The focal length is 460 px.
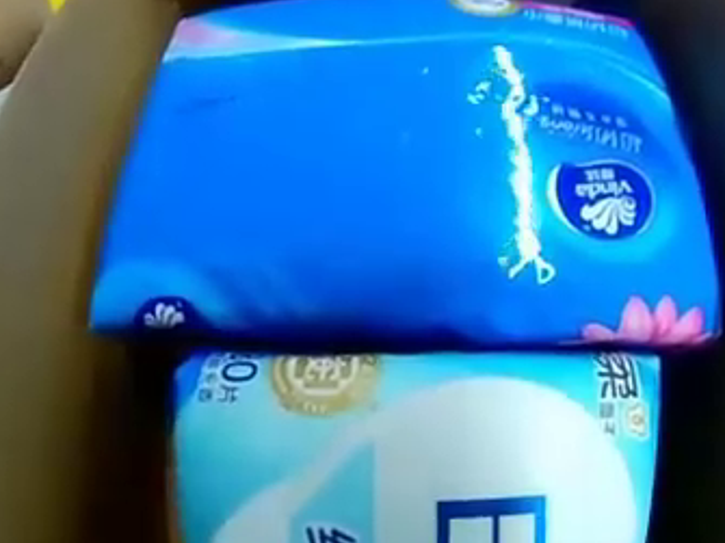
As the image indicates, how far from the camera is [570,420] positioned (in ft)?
0.21

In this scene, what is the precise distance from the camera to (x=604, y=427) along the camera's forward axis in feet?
0.21

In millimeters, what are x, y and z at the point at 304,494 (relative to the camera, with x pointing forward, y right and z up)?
(61, -9, -32)

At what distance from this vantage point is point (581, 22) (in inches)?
3.84

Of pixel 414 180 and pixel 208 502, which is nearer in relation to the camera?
pixel 208 502

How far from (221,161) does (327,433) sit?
2.29 inches

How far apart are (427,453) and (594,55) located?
9.8 centimetres

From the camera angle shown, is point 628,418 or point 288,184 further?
point 288,184

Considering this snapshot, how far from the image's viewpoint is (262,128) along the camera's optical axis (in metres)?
0.09

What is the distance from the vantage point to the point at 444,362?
68 millimetres

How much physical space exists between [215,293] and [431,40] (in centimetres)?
7.2

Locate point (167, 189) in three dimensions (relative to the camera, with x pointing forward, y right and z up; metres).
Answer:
(0.089, -0.040, 0.019)

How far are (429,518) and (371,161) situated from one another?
0.06 meters

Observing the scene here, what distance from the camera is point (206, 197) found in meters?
0.09

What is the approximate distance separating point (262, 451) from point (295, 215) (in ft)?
0.14

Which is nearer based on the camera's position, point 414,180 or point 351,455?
point 351,455

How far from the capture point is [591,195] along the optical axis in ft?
0.26

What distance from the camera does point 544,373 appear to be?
67 millimetres

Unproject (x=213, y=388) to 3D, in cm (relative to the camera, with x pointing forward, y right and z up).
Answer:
(6.8, -2.4, -1.8)

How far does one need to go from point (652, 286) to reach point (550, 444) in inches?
1.44

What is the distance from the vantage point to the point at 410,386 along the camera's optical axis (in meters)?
0.07
